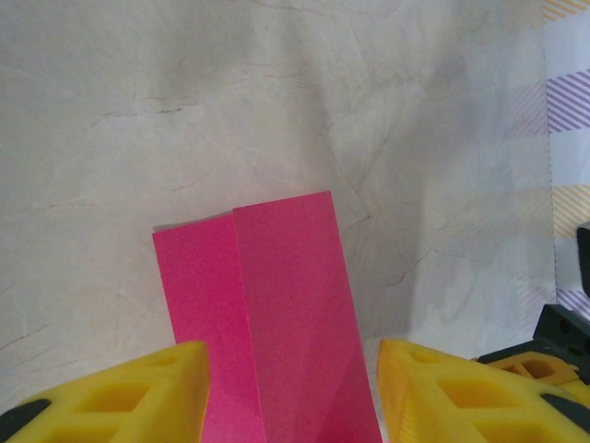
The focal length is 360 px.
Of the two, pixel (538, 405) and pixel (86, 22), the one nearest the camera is pixel (538, 405).
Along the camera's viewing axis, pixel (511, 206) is 40.2 cm out.
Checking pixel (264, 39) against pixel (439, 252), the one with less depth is pixel (264, 39).
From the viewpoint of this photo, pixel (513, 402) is 6.2 cm away.
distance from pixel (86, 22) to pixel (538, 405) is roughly 14.7 cm
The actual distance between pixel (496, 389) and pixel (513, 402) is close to 0.6 cm.
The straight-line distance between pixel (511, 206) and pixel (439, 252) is 19.0 cm.
